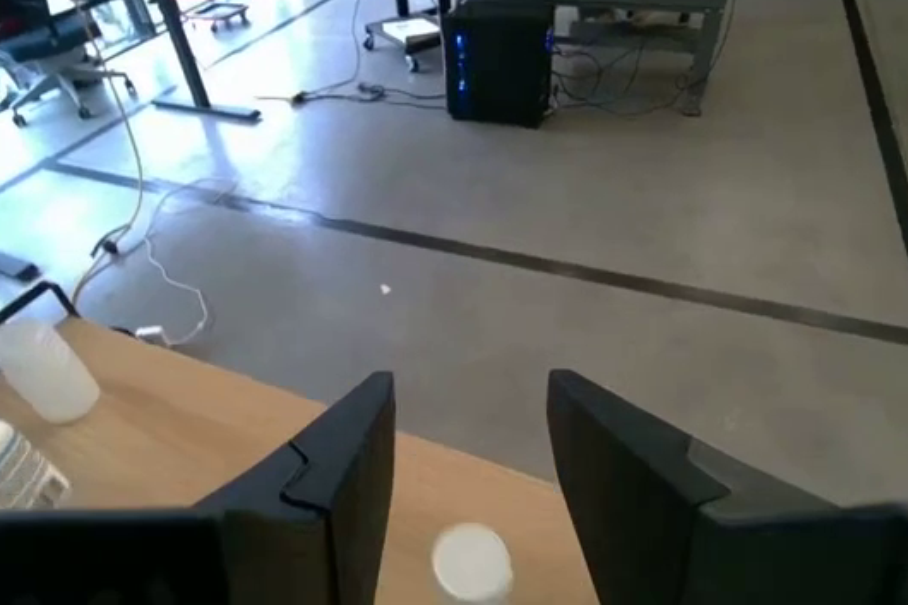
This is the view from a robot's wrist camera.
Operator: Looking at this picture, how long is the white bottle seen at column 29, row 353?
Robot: 6.6 centimetres
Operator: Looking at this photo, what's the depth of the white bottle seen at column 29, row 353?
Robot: 29.2 centimetres
